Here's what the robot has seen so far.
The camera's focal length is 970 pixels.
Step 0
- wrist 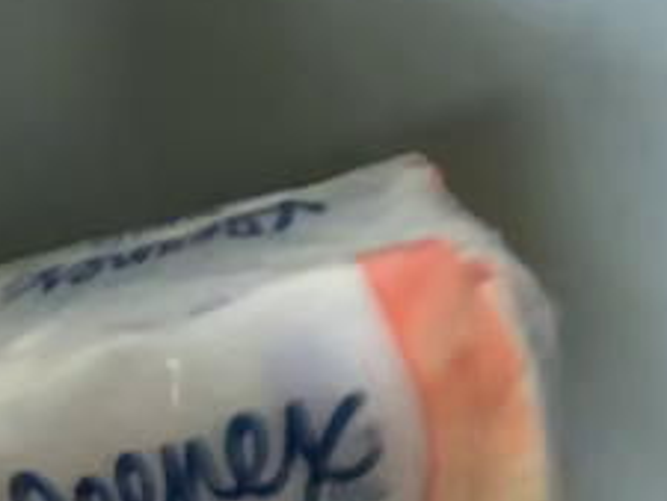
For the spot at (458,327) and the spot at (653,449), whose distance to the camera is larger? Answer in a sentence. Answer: Of the spot at (458,327) and the spot at (653,449), the camera is farther from the spot at (653,449).
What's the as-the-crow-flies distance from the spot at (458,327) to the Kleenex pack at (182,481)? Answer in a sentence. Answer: The direct distance between the spot at (458,327) and the Kleenex pack at (182,481) works out to 2.1cm.
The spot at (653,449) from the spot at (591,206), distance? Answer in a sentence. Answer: Between the spot at (653,449) and the spot at (591,206), the distance is 3.1cm.
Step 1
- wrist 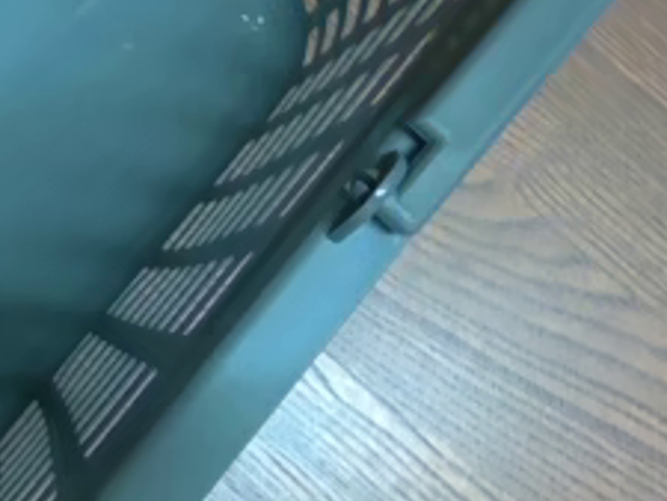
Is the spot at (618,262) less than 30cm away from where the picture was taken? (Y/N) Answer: N.
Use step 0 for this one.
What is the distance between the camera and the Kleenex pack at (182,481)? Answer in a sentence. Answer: The Kleenex pack at (182,481) sits 6.3cm from the camera.
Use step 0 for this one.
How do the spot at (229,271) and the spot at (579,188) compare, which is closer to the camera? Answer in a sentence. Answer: Checking the spot at (229,271) against the spot at (579,188), the one with less depth is the spot at (229,271).
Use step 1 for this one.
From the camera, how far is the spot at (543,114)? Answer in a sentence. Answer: The spot at (543,114) appears at a camera distance of 51.6cm.
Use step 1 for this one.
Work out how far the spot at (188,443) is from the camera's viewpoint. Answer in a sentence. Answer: Along the camera's viewing axis, the spot at (188,443) is 18.1cm out.
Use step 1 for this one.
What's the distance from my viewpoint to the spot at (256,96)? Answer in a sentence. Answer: From where the picture was taken, the spot at (256,96) is about 45.4cm away.
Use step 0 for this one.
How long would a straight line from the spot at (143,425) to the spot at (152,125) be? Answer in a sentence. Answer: Going straight from the spot at (143,425) to the spot at (152,125) covers 3.1cm.
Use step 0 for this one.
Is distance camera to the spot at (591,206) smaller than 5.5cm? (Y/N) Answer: N.
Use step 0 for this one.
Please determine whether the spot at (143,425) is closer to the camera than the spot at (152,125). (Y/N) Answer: Y.
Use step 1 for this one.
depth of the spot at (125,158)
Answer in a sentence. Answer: The depth of the spot at (125,158) is 44.1cm.
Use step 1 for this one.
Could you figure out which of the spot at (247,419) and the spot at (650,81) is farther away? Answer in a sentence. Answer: When the spot at (247,419) and the spot at (650,81) are compared by camera distance, the farther is the spot at (650,81).
